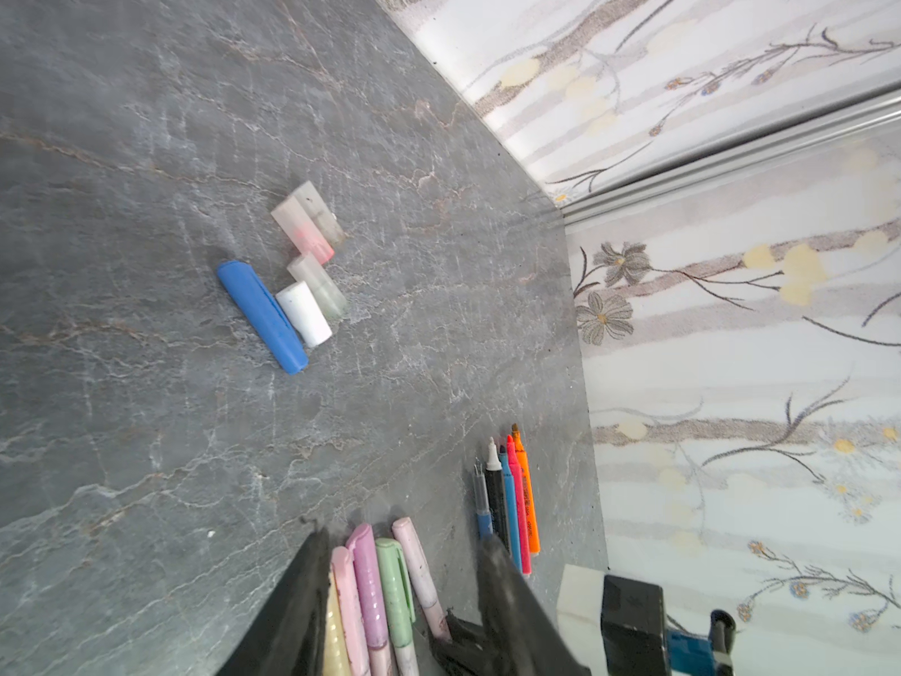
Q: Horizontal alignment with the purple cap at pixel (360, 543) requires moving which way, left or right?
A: left
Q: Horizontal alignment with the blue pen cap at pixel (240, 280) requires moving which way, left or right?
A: left
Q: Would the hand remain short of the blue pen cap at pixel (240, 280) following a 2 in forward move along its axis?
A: Yes.
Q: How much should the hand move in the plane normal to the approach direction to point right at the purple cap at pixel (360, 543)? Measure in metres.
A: 0.021 to the left, 0.095 down
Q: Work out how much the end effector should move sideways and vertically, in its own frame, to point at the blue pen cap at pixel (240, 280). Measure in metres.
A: 0.072 to the left, 0.032 up
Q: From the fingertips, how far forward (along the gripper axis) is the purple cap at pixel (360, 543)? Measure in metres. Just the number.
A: 0.070
